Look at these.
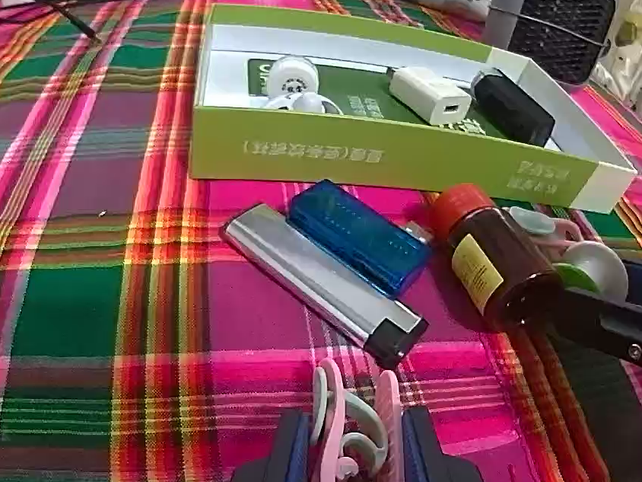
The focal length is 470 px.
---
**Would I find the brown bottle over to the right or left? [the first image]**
right

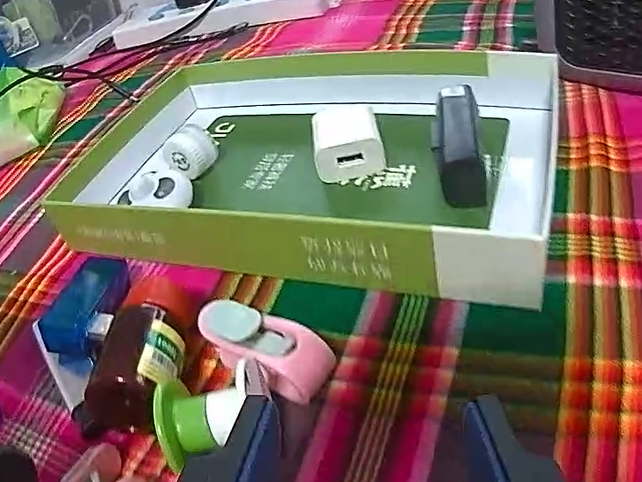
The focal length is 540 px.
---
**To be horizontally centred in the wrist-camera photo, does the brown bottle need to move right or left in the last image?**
right

